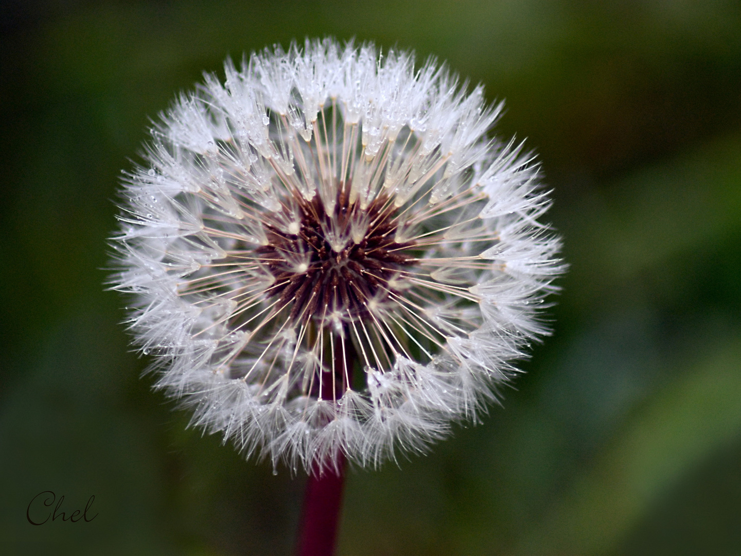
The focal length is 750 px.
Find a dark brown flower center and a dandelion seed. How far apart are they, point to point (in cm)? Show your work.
Dark brown flower center: at (331, 264), depth: about 7.3 cm
Dandelion seed: at (334, 254), depth: about 7.3 cm
Offset across the image: about 0.1 cm
Depth offset = 7.3 - 7.3 = 0.0 cm
Straight-line distance = sqrt(offset across the image^2 + depth offset^2) = sqrt(0.1^2 + 0.0^2) = 0.1 cm
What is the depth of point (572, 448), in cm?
9.5
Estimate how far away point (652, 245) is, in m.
0.101
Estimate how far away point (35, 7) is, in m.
0.107
